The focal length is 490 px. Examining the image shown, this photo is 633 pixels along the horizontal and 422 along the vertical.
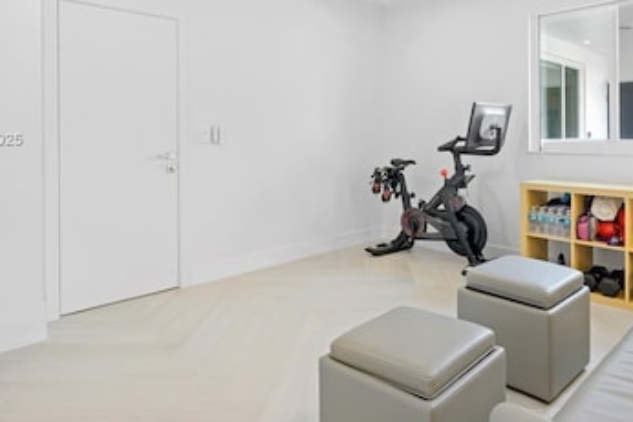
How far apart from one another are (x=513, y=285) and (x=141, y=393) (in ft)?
6.13

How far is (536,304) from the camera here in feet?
7.37

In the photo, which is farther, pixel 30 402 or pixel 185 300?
pixel 185 300

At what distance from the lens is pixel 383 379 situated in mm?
1684

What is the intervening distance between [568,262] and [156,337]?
3119 mm

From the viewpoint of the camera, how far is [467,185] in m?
4.55

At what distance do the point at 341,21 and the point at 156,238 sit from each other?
2832mm

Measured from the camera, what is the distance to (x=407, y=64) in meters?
5.11

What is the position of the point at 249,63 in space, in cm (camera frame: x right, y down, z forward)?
(-59, -136, 434)

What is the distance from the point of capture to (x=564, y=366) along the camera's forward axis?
90.0 inches

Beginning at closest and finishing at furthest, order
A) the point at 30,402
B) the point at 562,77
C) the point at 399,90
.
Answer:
the point at 30,402 → the point at 562,77 → the point at 399,90

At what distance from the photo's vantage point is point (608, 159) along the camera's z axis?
3.71m

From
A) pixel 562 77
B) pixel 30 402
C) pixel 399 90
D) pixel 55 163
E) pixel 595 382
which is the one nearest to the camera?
pixel 595 382

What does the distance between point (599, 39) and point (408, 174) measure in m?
2.31

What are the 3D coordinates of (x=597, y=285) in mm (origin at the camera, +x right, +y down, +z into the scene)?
(2097, 547, 3503)

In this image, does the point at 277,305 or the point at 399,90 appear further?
the point at 399,90

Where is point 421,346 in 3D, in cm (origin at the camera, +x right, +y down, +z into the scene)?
(37, 45, 170)

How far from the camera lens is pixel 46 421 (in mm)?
2442

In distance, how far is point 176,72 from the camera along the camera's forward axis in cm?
392

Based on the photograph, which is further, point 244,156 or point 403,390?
point 244,156

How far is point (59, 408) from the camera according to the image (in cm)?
253

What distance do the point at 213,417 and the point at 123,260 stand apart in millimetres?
1875

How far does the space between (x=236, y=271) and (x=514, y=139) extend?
9.14ft
